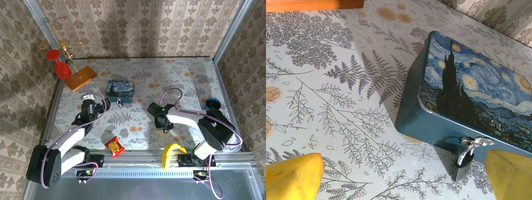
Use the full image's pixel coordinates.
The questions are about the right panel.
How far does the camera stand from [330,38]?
0.794 feet

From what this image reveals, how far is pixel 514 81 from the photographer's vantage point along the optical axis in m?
0.231

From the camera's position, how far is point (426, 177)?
0.641 ft

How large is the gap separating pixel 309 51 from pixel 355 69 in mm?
65

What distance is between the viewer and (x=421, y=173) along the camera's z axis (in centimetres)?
19.6

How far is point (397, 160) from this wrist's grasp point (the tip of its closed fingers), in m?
0.106

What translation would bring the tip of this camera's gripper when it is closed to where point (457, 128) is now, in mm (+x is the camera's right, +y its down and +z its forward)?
(56, -5, 70)

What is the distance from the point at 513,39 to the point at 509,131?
1.576 feet

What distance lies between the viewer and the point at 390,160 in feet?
0.622

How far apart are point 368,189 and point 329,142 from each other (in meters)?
0.064

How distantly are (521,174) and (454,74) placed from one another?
0.451ft

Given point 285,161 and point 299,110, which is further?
point 299,110

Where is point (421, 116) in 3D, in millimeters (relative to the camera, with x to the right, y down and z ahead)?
(21, 16, 158)

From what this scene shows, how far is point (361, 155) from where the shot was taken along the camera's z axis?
180 millimetres

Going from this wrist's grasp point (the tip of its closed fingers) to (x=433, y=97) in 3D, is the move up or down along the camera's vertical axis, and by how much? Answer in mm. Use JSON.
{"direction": "up", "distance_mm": 37}

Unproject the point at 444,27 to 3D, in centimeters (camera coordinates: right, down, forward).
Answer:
(10.4, -17.3, 38.2)

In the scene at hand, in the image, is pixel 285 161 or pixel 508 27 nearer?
pixel 285 161

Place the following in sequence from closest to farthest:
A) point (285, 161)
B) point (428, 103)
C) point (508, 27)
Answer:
point (285, 161) → point (428, 103) → point (508, 27)

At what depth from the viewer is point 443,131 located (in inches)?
6.98

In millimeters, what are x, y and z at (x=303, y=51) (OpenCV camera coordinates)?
(-130, -65, 215)

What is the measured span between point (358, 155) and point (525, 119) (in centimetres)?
20.6

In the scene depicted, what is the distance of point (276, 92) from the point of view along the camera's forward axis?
17.9 cm

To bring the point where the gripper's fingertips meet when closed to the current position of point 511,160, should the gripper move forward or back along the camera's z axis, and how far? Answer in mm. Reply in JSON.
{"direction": "back", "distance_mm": 19}

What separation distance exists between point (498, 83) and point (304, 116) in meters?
0.243

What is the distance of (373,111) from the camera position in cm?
21.1

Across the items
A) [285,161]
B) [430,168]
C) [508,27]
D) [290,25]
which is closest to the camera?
[285,161]
